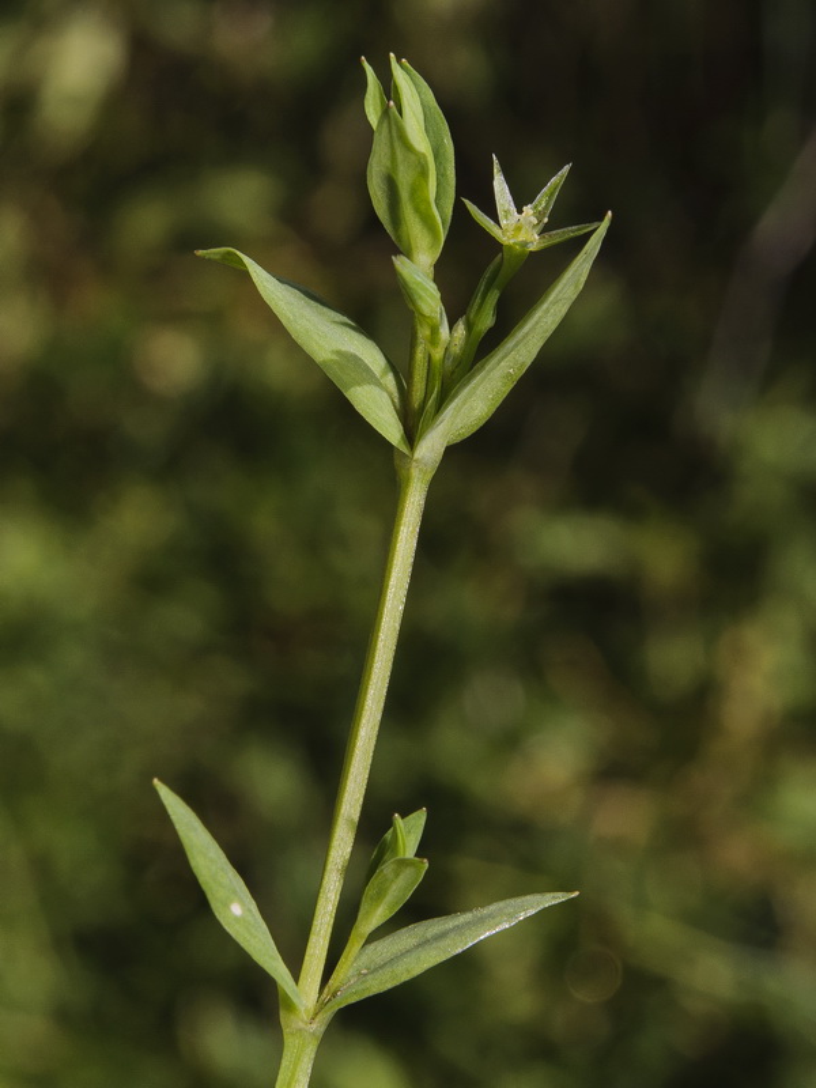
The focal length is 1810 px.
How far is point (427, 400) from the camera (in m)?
0.10
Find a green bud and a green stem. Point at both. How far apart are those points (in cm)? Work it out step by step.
Green bud: pixel (410, 163), depth ≈ 9.4 cm
Green stem: pixel (369, 716), depth ≈ 8.7 cm
Gap in the image plane ≈ 2.8 cm
Depth gap = 9.4 − 8.7 = 0.7 cm
Distance = √(gap in the image plane² + depth gap²) = √(2.8² + 0.7²) = 2.9 cm
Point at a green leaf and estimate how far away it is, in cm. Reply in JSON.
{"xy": [431, 947], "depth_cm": 9.3}
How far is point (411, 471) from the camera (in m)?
0.09
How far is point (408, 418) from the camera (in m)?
0.10
